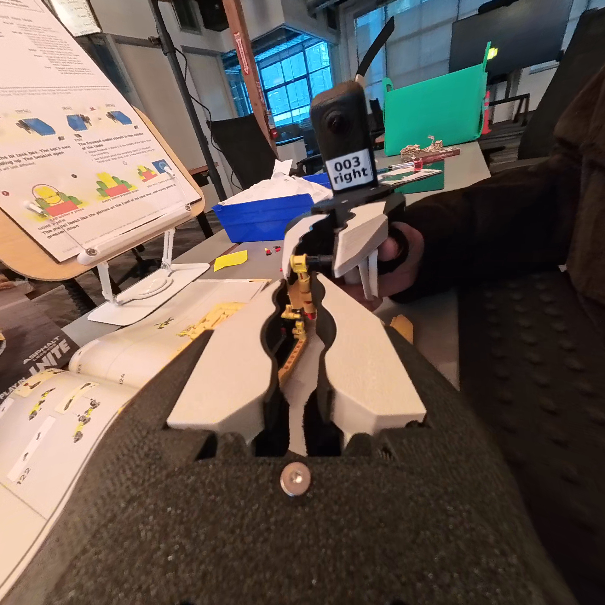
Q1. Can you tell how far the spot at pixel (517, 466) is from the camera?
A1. ~15.1 centimeters.

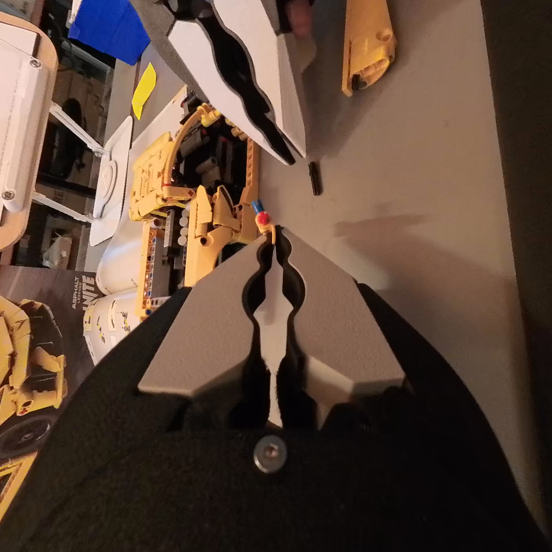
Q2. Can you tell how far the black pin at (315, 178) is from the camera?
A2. ~18.4 centimeters.

